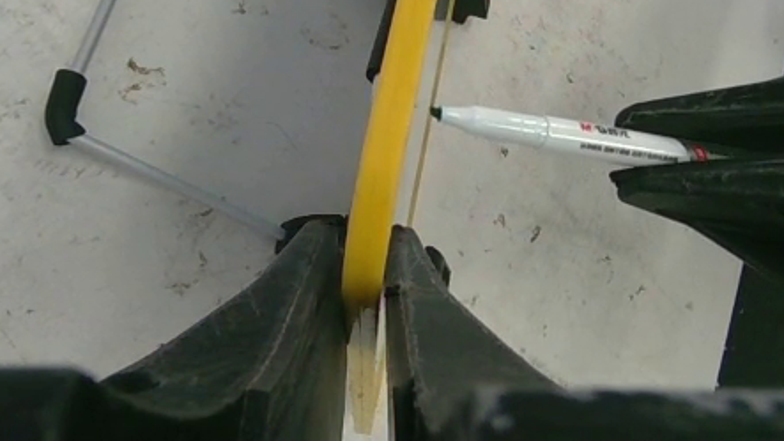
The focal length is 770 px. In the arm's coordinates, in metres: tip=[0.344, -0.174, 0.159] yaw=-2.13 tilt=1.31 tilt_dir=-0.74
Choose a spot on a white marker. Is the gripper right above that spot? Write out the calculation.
White marker: at (614, 144)
Where the gripper would land: (130, 327)
Offset right in the image ≈ 0.080 m
Offset up in the image ≈ 0.038 m
Image right, in the arm's axes = (cos(yaw), sin(yaw)) = (cos(-2.13), sin(-2.13)) = (-0.531, -0.848)
Image up, in the arm's axes = (-sin(yaw), cos(yaw)) = (0.848, -0.531)
Move = offset right × image right + offset up × image up = 0.080 × (-0.531, -0.848) + 0.038 × (0.848, -0.531) = (-0.010, -0.088) m
Target = tip + move = (0.344, -0.174) + (-0.010, -0.088) = (0.334, -0.262) m
Distance to move = √((-0.010)² + (-0.088)²) = 0.089 m
Lined up (within 0.02 m)? 0.089 ≥ 0.02, so no
